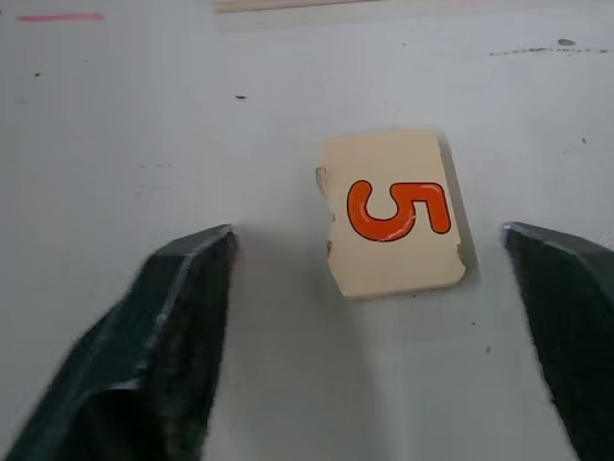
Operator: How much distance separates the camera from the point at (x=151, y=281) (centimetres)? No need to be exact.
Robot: It's 8 cm away.
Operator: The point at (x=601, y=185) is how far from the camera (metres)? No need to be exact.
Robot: It's 0.11 m away.
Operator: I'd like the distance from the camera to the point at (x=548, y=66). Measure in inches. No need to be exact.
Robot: I'd estimate 5 in.
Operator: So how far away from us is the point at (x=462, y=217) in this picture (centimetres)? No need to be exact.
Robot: 11 cm.
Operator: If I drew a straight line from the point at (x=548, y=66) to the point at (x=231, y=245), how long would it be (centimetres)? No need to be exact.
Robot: It comes to 9 cm.
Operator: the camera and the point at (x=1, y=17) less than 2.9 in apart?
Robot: No.
